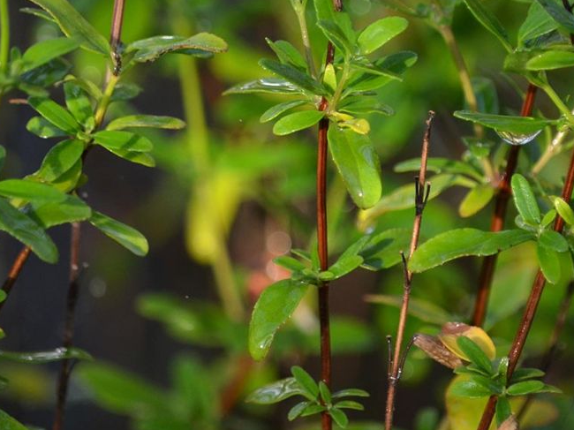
Input: How far do you reckon the stem at (524,323) is from the green leaf at (464,246)? Give it in cm.
Output: Around 2.4 centimetres.
Input: If I'm looking through this camera, how far away is the stem at (524,323)? Give it in cm.
Output: Around 36.6 centimetres.
Input: How long do you think the green leaf at (464,246) is? Give it in cm.
Output: Around 3.1 centimetres.
